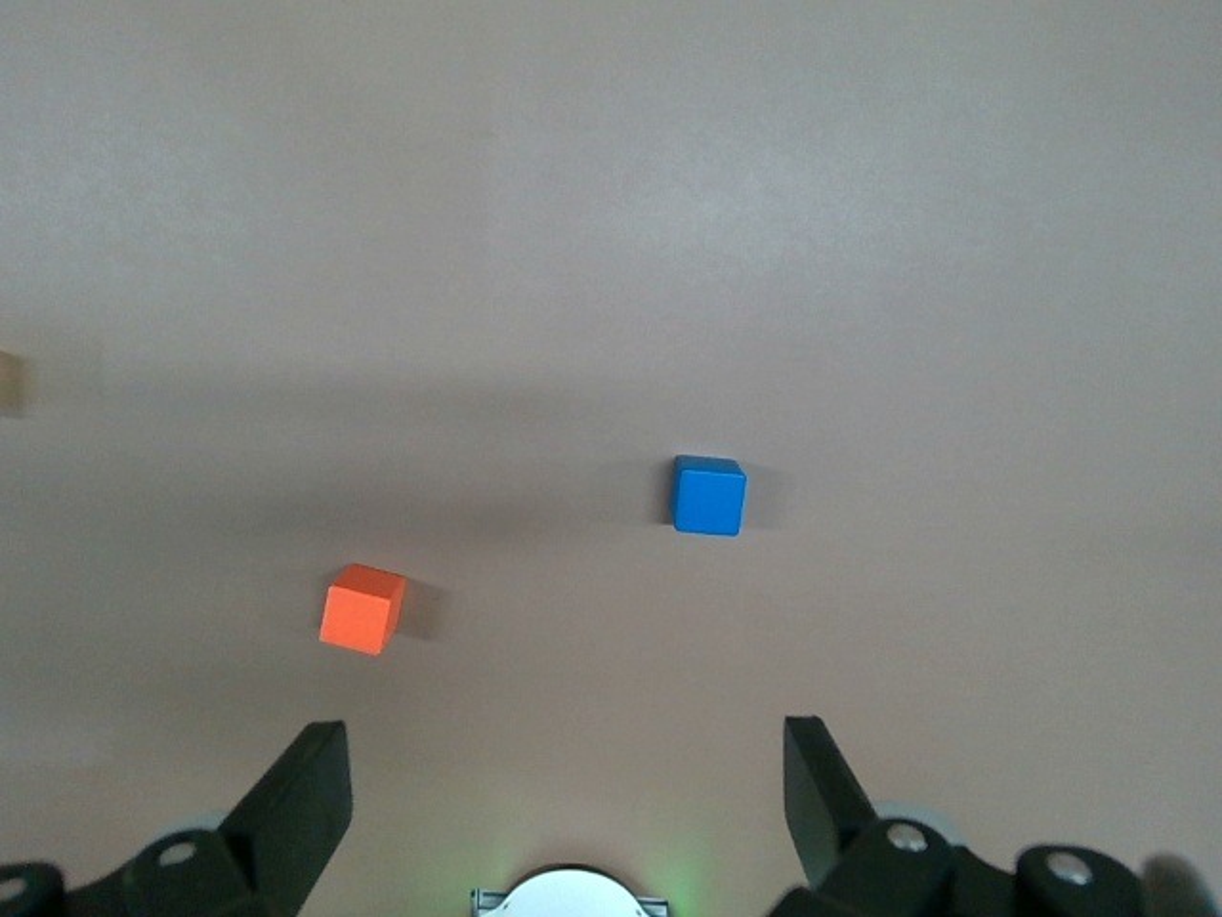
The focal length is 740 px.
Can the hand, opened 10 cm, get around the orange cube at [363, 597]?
yes
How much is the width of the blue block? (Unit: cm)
5.4 cm
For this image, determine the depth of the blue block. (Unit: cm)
55.1 cm
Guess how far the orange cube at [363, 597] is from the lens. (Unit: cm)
57.4 cm
